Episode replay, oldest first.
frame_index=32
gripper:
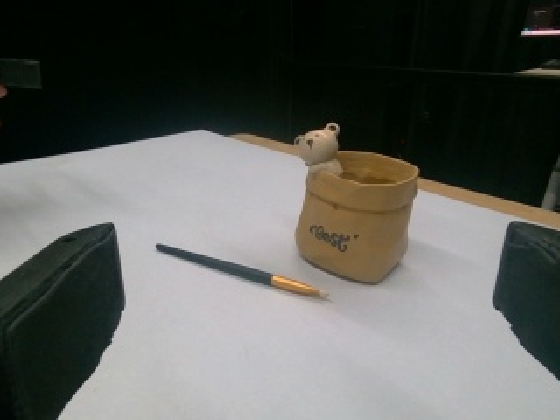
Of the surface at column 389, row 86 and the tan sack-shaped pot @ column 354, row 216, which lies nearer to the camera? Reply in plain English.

Of the surface at column 389, row 86 and the tan sack-shaped pot @ column 354, row 216, the shallower in depth is the tan sack-shaped pot @ column 354, row 216.

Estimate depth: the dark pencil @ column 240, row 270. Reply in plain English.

From where the picture was taken, the dark pencil @ column 240, row 270 is about 11.0 inches away.

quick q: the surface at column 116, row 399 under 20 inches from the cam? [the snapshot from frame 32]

Yes.

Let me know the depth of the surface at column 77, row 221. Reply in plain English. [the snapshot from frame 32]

The camera is separated from the surface at column 77, row 221 by 14.2 inches.

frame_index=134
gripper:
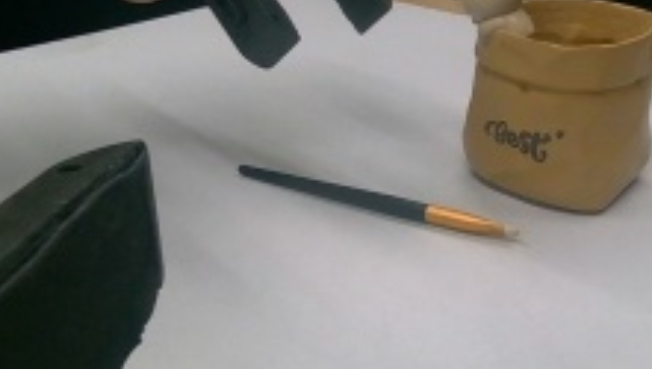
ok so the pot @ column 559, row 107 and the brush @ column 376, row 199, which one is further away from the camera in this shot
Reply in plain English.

Of the two, the pot @ column 559, row 107 and the brush @ column 376, row 199, the farther is the brush.

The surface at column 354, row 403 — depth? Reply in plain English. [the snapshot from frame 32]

The estimated depth of the surface at column 354, row 403 from the camera is 7.2 inches.

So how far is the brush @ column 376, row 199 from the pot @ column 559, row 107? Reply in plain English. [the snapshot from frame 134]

The pot @ column 559, row 107 lies at a distance from the brush @ column 376, row 199 of about 3.6 inches.

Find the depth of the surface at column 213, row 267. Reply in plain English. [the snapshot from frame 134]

From where the picture was taken, the surface at column 213, row 267 is about 10.6 inches away.

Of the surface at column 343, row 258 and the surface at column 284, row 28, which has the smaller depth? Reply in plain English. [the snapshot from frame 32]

In the comparison between the surface at column 343, row 258 and the surface at column 284, row 28, the closer to the camera is the surface at column 343, row 258.

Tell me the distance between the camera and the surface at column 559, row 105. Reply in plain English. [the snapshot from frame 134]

The z-distance from the camera to the surface at column 559, row 105 is 9.7 inches.

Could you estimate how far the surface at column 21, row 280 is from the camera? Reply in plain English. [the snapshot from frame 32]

The surface at column 21, row 280 sits 2.5 inches from the camera.

